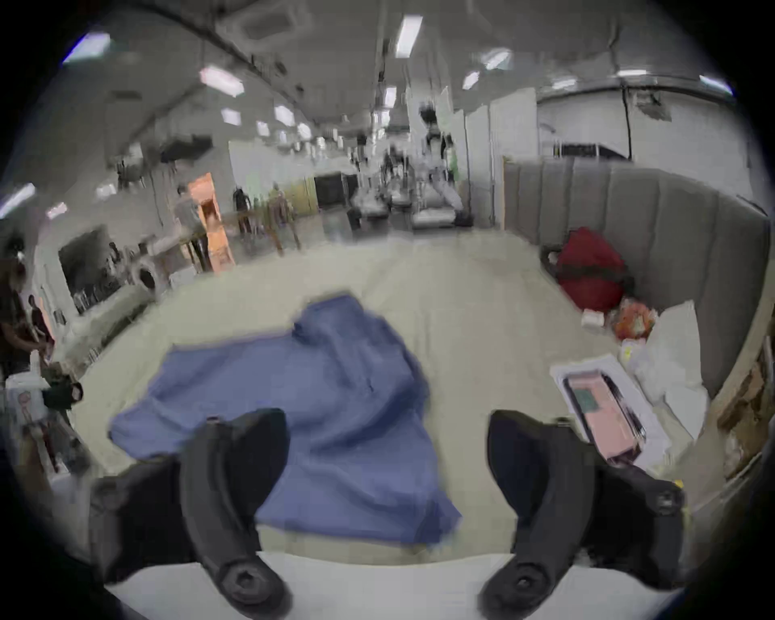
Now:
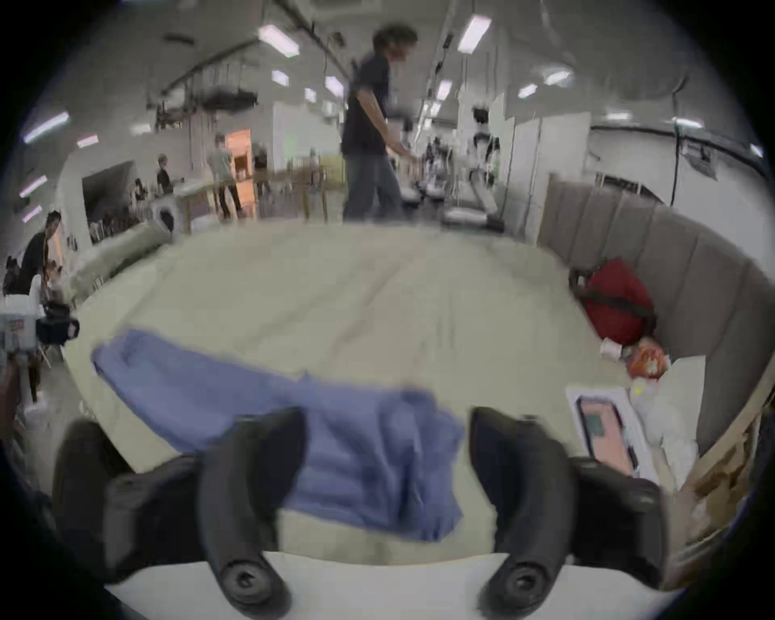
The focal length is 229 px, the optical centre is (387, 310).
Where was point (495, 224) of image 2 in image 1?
[463, 219]
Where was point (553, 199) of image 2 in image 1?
[510, 182]
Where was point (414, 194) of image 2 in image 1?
[381, 206]
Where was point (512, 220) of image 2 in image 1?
[481, 211]
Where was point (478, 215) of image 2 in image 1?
[446, 214]
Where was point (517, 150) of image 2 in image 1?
[471, 141]
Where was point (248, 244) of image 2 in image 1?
[229, 290]
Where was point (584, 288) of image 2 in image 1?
[556, 263]
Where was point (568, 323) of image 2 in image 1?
[547, 301]
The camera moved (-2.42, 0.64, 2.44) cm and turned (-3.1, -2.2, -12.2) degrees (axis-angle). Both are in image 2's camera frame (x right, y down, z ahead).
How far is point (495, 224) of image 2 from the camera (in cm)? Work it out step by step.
Match in image 1: (463, 219)
Lens distortion: too large to triangulate
Estimated depth ≈ 219.1 cm
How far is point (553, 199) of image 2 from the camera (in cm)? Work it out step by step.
Match in image 1: (510, 182)
Lens distortion: too large to triangulate
Estimated depth ≈ 77.5 cm
